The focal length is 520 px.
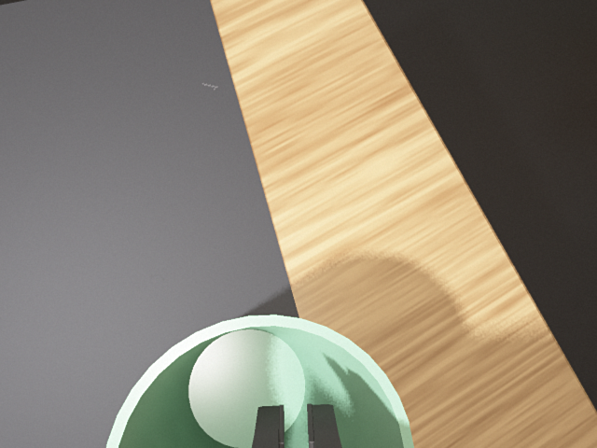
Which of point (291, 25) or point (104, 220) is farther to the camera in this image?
point (291, 25)

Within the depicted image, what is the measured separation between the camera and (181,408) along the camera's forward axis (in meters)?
0.220

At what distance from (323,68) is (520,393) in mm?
195

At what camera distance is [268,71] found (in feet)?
0.856

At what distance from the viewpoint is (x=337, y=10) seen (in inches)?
10.58

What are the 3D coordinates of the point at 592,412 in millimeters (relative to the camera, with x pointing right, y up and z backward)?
(154, -99, -271)

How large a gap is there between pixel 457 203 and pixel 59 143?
199mm

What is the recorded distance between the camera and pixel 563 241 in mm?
1143

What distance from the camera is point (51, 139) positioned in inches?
9.52

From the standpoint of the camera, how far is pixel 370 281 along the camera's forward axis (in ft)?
0.851

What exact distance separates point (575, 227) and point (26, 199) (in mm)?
1175

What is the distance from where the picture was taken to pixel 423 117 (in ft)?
0.888

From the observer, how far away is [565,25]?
3.897 feet

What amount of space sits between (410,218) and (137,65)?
0.155 meters

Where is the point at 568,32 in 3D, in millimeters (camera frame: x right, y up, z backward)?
(621, 441, -1187)

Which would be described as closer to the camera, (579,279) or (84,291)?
(84,291)
